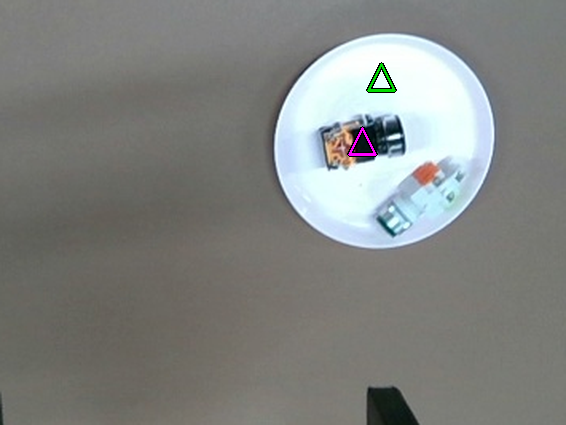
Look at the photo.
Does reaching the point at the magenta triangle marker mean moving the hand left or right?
Right.
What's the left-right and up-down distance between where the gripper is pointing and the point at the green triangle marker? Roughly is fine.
Right by 15 cm, then up by 10 cm.
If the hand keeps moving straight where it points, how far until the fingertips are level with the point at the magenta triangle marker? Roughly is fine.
About 35 cm.
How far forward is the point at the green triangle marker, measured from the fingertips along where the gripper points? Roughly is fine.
About 37 cm.
